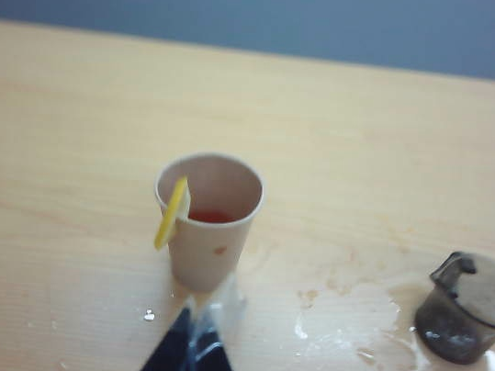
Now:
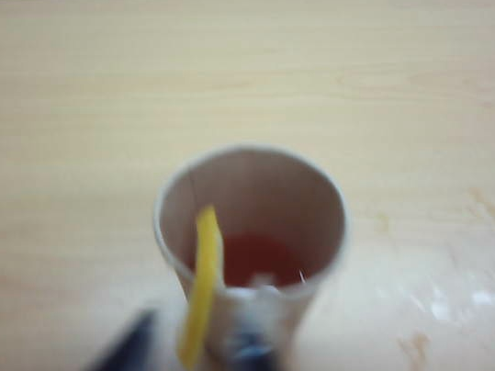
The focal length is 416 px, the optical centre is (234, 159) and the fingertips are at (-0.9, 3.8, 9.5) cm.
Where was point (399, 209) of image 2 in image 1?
[324, 218]
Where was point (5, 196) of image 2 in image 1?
[59, 167]
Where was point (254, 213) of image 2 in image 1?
[218, 196]
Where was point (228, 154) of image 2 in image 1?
[205, 157]
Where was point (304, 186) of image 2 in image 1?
[245, 180]
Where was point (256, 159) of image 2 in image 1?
[222, 162]
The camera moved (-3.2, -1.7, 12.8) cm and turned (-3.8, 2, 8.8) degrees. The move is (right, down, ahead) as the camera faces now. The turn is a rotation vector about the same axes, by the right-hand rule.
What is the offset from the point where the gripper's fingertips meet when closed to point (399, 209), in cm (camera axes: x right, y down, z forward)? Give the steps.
In image 1: (324, 218)
Lens distortion: small
Corrected for the turn = (324, 218) rotated by (3.8, -2, -8.8) degrees = (314, 177)
Parallax in x = 314 - 399 = -85 px
Pixels from centre = 314 - 234 = 80 px
Depth = (focal length * move right - pixels from centre * move ahead) / parallax = (416 * (-3.2) - 80 * 12.8) / (-85) = (-1331.2 - 1024) / (-85) = -2355.2 / (-85) = 27.7 cm
Right of the camera: about 10.8 cm
Down from the camera: about 3.4 cm
From the fingertips = (right, down, depth) - fingertips = (10.8, 3.4, 27.7) - (-0.9, 3.8, 9.5) = (11.7, -0.4, 18.2) cm
Between the fingers? no
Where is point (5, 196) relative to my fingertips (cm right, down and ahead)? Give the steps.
In image 1: (59, 167)
Lens distortion: small
Corrected for the turn = (59, 167) rotated by (3.8, -2, -8.8) degrees = (43, 168)
Parallax in x = 43 - 5 = 38 px
Pixels from centre = 43 - 234 = -191 px
Depth = (focal length * move right - pixels from centre * move ahead) / parallax = (416 * (-3.2) - (-191) * 12.8) / 38 = (-1331.2 - (-2444.8)) / 38 = 1113.6 / 38 = 29.3 cm
Right of the camera = (x - centre x) * depth / focal length = (5 - 234) * 29.3 / 416 = -16.1 cm
Down from the camera = (y - centre y) * depth / focal length = (196 - 159) * 29.3 / 416 = 2.6 cm
From the fingertips = (right, down, depth) - fingertips = (-16.1, 2.6, 29.3) - (-0.9, 3.8, 9.5) = (-15.2, -1.2, 19.8) cm
Between the fingers? no
